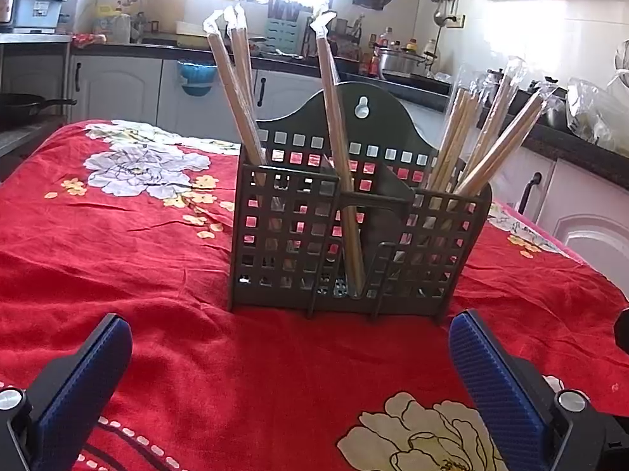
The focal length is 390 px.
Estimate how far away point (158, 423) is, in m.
0.17
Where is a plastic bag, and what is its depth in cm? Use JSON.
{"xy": [614, 118], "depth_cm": 50.2}
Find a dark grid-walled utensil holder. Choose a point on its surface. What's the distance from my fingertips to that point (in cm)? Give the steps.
Where the fingertips would meet: pixel (283, 316), depth ≈ 13.1 cm
Dark grid-walled utensil holder: pixel (417, 235), depth ≈ 26.1 cm
Ahead = object depth - fingertip depth = 26.1 - 13.1 = 13.0 cm
Right of the fingertips ≈ 9.2 cm
Down from the fingertips ≈ -2.0 cm
Distance = √(ahead² + right² + down²) = √(13.0² + 9.2² + (-2.0)²) = 16.1 cm
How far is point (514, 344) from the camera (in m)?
0.26
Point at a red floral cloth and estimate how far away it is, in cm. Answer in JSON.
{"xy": [265, 458], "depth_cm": 15.9}
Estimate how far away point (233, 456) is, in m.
0.16
